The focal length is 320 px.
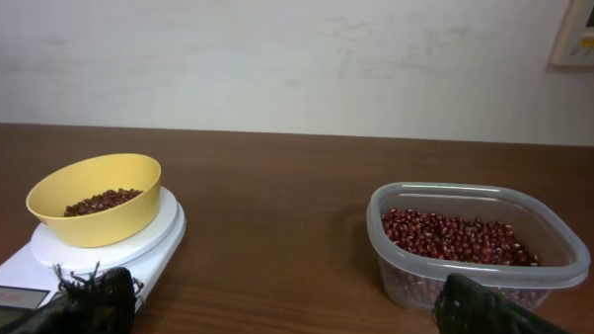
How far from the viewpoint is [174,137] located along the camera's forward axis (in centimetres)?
62.5

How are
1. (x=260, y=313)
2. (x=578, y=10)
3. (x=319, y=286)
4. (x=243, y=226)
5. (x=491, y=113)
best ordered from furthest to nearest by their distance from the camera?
(x=491, y=113), (x=578, y=10), (x=243, y=226), (x=319, y=286), (x=260, y=313)

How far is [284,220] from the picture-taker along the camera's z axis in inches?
15.66

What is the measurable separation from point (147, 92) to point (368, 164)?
45.2 cm

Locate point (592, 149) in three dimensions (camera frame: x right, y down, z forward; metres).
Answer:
(0.521, -0.030, 0.571)

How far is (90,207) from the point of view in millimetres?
336

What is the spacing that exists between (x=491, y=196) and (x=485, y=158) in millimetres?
263

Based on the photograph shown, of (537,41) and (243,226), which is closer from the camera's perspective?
(243,226)

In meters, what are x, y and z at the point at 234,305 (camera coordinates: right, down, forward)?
(-0.057, 0.126, 0.288)

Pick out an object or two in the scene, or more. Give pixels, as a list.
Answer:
- clear rounded-rectangular plastic tub [471, 274]

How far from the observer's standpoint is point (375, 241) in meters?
0.261

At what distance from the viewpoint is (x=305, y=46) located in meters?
0.558

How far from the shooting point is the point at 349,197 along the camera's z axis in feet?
1.449

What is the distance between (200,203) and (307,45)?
323mm

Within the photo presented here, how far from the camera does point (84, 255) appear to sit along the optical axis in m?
0.292

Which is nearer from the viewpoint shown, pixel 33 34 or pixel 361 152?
pixel 361 152

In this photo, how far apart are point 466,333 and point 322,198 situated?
1.179ft

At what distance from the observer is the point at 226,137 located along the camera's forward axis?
2.044ft
